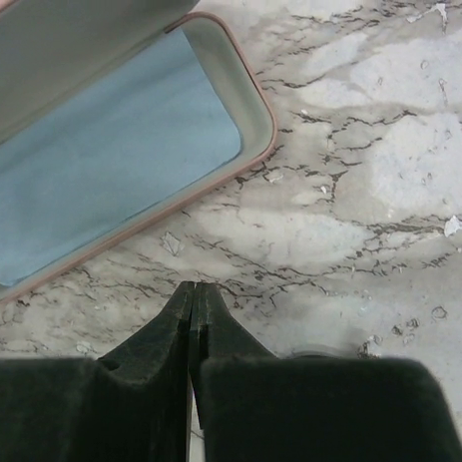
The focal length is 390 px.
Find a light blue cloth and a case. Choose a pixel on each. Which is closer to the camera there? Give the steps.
Light blue cloth: at (147, 130), depth ≈ 17.5 cm
Case: at (7, 87), depth ≈ 14.4 cm
Depths: 14.4 < 17.5
Closer to the camera: case
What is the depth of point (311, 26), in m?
0.17
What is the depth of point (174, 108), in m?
0.17
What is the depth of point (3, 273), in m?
0.19
